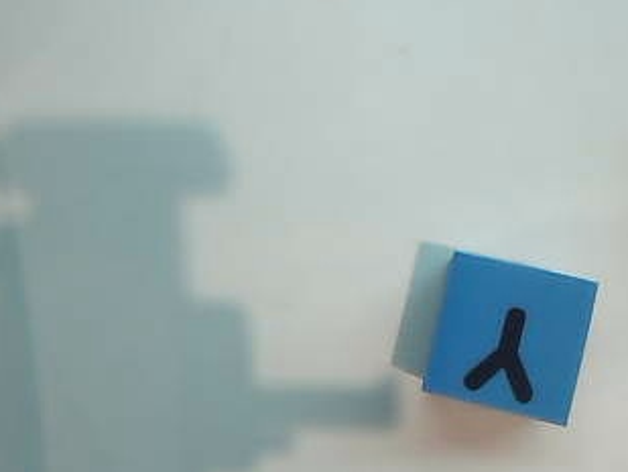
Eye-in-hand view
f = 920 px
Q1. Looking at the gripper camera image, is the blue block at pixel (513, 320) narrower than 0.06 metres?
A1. yes

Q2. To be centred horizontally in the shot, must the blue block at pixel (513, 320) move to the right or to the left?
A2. left

